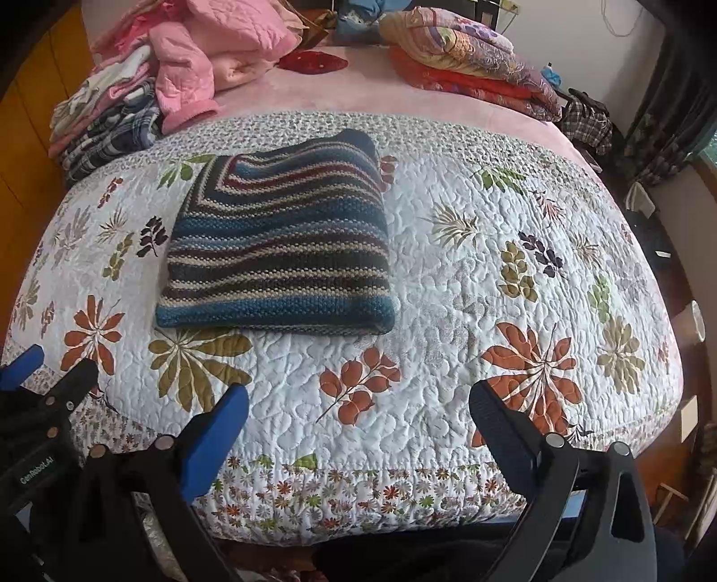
Q: Can you measure the white leaf-patterned quilt near <492, 268> to the striped knit sweater near <280, 251>? Answer in metres. Number only.
A: 0.252
Q: What's the depth to pixel <483, 93>? Answer in metres. Number only.
A: 0.573
Q: Who's closer to the camera, the white leaf-patterned quilt near <492, 268> or the striped knit sweater near <280, 251>?
A: striped knit sweater
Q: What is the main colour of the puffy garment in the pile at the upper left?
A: Pink
Q: Give the depth of pixel <324, 70> relative to the camera. Answer in metres. Number only.
A: 0.637
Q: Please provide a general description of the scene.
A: The photo shows a bed covered with a quilted bedspread decorated with leaves and flowers, on which a striped knitted item has been placed. Piles of clothing and bedding rest towards the far end of the bed. Dark robotic arms or grippers are visible in the foreground.
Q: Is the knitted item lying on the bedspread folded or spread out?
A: The knitted item is folded into a compact, roughly rectangular shape.
